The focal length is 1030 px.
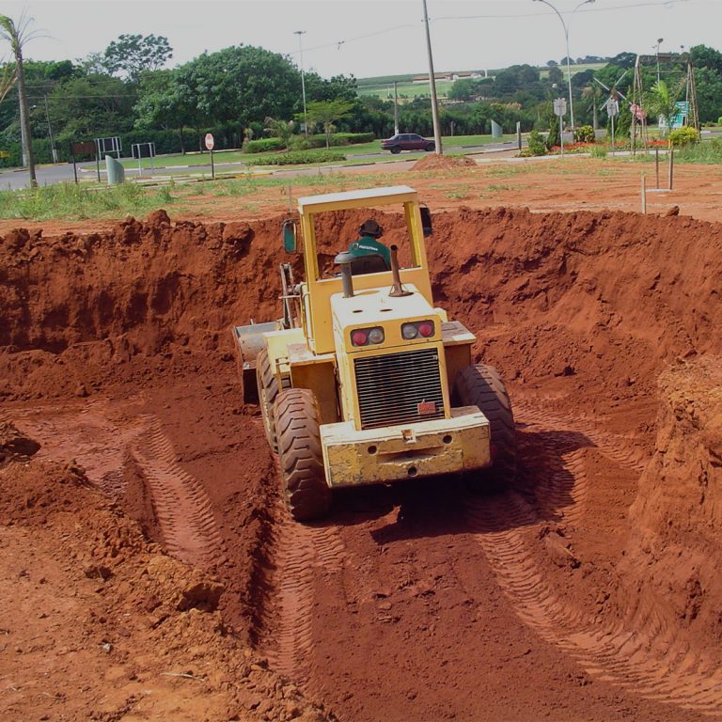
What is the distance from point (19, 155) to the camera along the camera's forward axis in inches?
3007

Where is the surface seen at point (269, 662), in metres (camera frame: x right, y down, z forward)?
(-0.62, 2.05, 7.02)

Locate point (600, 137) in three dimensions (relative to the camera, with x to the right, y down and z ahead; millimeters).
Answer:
(13678, -12765, 59062)

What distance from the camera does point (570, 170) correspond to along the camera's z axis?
33.7 meters

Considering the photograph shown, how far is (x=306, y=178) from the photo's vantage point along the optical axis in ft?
118

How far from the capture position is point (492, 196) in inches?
1021

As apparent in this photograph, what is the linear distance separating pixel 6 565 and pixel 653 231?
35.9ft

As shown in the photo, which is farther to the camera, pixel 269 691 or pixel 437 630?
pixel 437 630

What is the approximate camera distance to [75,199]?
92.3 feet

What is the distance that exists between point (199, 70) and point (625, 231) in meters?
62.6

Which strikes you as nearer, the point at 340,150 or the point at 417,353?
the point at 417,353

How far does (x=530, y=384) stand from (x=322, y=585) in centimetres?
668

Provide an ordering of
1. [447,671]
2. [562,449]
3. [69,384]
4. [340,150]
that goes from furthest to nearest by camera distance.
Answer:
[340,150] → [69,384] → [562,449] → [447,671]

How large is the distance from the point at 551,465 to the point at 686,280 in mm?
4892

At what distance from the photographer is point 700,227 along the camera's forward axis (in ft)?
48.9

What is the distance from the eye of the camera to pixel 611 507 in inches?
368

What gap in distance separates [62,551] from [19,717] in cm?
288

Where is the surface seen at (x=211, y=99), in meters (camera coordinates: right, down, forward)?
(-10.60, -18.52, 73.06)

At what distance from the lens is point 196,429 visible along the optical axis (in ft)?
43.2

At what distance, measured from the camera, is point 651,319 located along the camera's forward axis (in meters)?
14.5

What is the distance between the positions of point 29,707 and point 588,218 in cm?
1309

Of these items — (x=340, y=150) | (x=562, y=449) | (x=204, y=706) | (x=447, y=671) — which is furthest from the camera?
(x=340, y=150)

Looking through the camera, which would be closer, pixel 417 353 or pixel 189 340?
pixel 417 353
